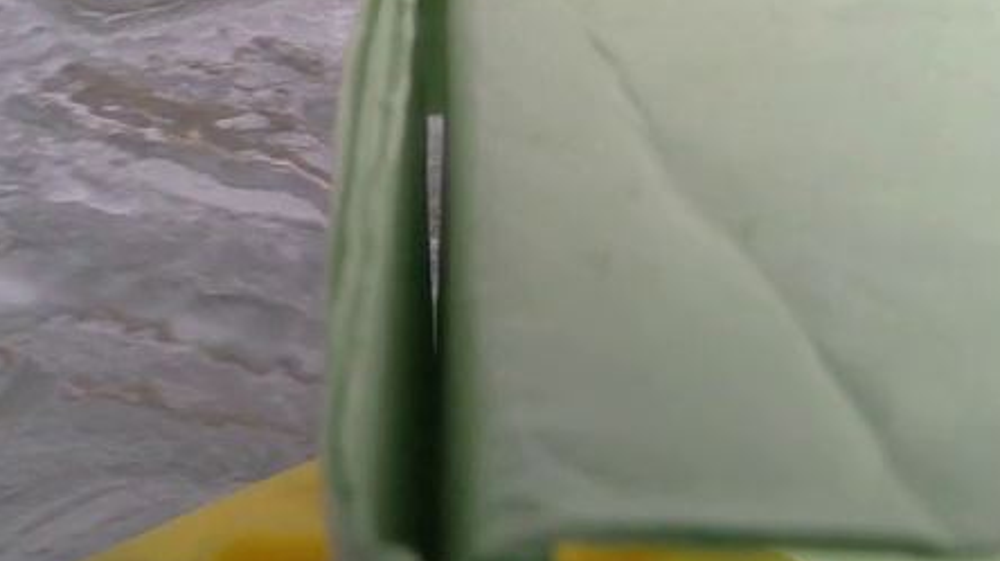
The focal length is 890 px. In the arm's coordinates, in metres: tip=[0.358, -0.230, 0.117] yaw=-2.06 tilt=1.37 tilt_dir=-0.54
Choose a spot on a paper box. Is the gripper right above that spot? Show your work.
Paper box: pixel (775, 224)
Going straight down, the gripper lands at: (437, 489)
Gap right in the image ≈ 0.013 m
Gap up in the image ≈ -0.008 m, ignoring height (the point only appears above the landing spot because of the viewpoint)
Image right, in the arm's axes = (cos(yaw), sin(yaw)) = (cos(-2.06), sin(-2.06)) = (-0.470, -0.883)
Image up, in the arm's axes = (-sin(yaw), cos(yaw)) = (0.883, -0.470)
Move = gap right × image right + gap up × image up = 0.013 × (-0.470, -0.883) + (-0.008) × (0.883, -0.470) = (-0.013, -0.008) m
New position = tip + move = (0.358, -0.230) + (-0.013, -0.008) = (0.345, -0.238) m
Distance to move = √((-0.013)² + (-0.008)²) = 0.015 m
Lined up (within 0.02 m)? 0.015 < 0.02, so yes
